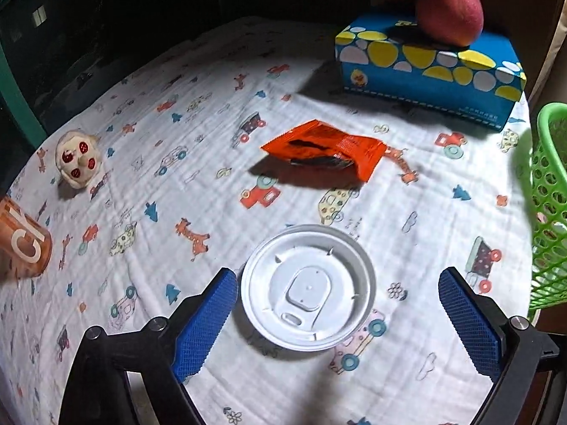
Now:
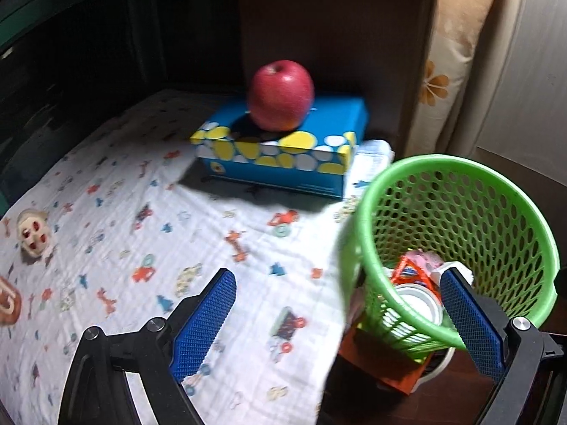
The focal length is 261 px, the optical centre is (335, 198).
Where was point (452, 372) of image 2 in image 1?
hidden
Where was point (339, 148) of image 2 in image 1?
[519, 74]
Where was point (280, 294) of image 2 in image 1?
[469, 221]
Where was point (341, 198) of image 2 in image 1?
[500, 130]
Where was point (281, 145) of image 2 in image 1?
[461, 57]
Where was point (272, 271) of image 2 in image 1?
[455, 194]
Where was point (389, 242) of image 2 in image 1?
hidden
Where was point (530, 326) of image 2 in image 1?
on the gripper
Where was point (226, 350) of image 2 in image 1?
[411, 295]
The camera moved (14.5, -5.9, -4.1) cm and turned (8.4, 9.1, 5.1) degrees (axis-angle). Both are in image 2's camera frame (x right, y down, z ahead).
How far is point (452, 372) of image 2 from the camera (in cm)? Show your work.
Match in image 1: hidden, so can't triangulate
Depth ≈ 66.2 cm
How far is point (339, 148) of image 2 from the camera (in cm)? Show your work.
Match in image 1: (519, 74)
Lens distortion: too large to triangulate
Depth ≈ 28.9 cm
